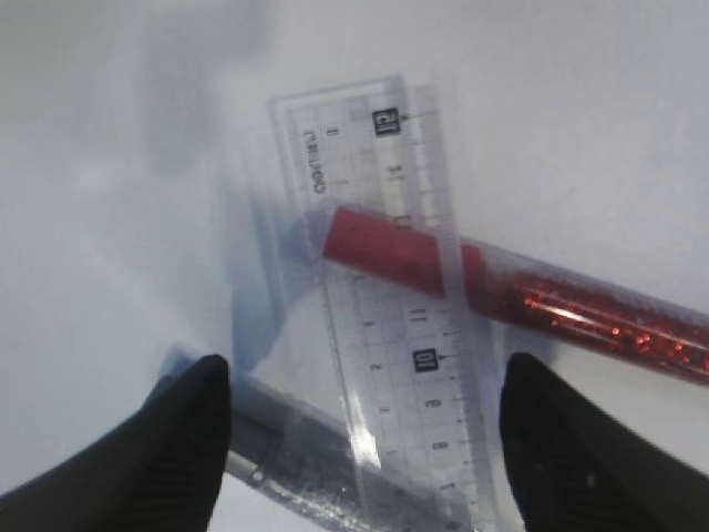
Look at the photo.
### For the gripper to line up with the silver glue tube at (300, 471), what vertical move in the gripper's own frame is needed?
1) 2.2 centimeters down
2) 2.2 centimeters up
1

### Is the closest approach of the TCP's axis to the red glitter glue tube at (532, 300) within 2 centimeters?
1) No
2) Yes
1

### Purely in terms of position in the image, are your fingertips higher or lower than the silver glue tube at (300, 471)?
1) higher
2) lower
1

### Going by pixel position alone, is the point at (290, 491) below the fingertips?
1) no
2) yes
2

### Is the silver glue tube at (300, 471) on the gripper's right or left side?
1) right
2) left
2

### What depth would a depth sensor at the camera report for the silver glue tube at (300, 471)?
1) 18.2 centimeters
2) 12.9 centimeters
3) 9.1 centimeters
2

